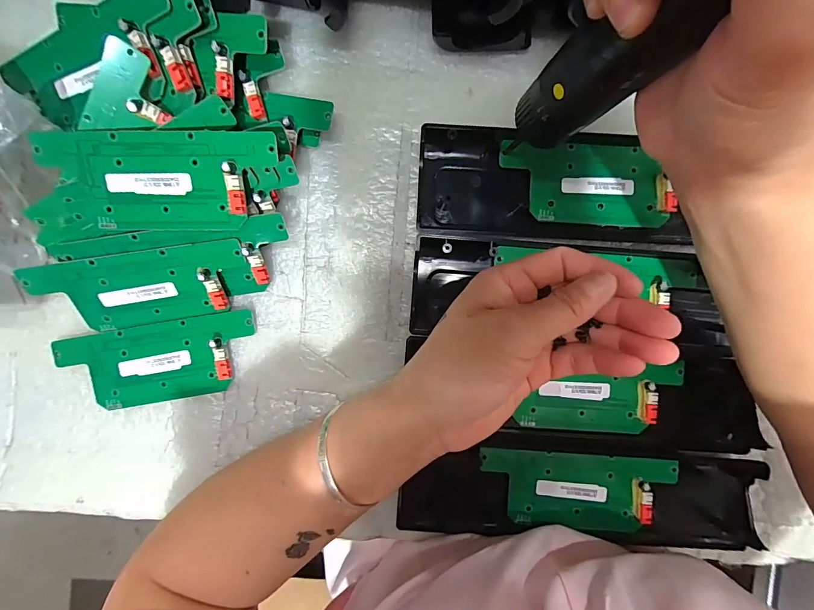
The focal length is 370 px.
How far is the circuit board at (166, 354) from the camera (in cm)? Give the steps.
Edges: (55, 365), (255, 332)
Physical size ~ 13.9 cm
Size in pixels = sqrt((255 - 55)**2 + (365 - 332)**2) = 203 px
Depth = focal length * physical size / size in pixels = 370 * 13.9 / 203 = 25.3 cm
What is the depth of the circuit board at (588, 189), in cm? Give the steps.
Edges: (500, 166), (664, 174)
Physical size ~ 11.1 cm
Size in pixels = sqrt((664 - 500)**2 + (174 - 166)**2) = 164 px
Depth = focal length * physical size / size in pixels = 370 * 11.1 / 164 = 25.0 cm
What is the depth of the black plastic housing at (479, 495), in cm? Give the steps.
Edges: (401, 486), (750, 509)
Physical size ~ 24.8 cm
Size in pixels = sqrt((750 - 401)**2 + (509 - 486)**2) = 350 px
Depth = focal length * physical size / size in pixels = 370 * 24.8 / 350 = 26.2 cm
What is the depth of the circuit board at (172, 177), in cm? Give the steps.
Edges: (33, 154), (283, 160)
Physical size ~ 14.6 cm
Size in pixels = sqrt((283 - 33)**2 + (160 - 154)**2) = 250 px
Depth = focal length * physical size / size in pixels = 370 * 14.6 / 250 = 21.6 cm
